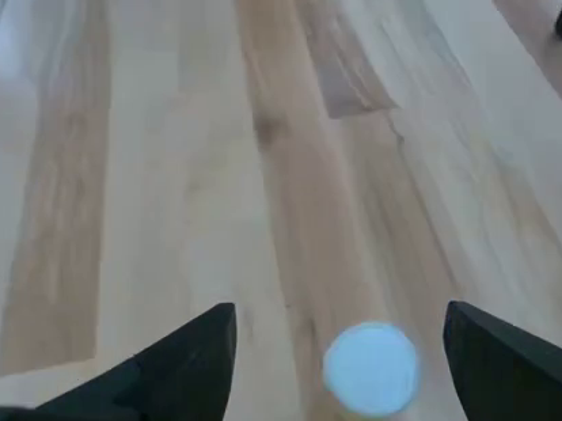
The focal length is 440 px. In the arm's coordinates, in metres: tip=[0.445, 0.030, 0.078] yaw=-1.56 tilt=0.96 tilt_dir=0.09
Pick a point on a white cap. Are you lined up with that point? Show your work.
White cap: at (369, 359)
Going straight down, the gripper lands at: (345, 348)
Gap right in the image ≈ 0.007 m
Gap up in the image ≈ -0.003 m
Image right, in the arm's axes = (cos(yaw), sin(yaw)) = (cos(-1.56), sin(-1.56)) = (0.011, -1.000)
Image up, in the arm's axes = (-sin(yaw), cos(yaw)) = (1.000, 0.011)
Move = gap right * image right + gap up * image up = 0.007 * (0.011, -1.000) + (-0.003) * (1.000, 0.011) = (-0.003, -0.007) m
New position = tip + move = (0.445, 0.030) + (-0.003, -0.007) = (0.442, 0.023) m
Distance to move = sqrt((-0.003)^2 + (-0.007)^2) = 0.008 m
Lined up (within 0.02 m)? 0.008 < 0.02, so yes
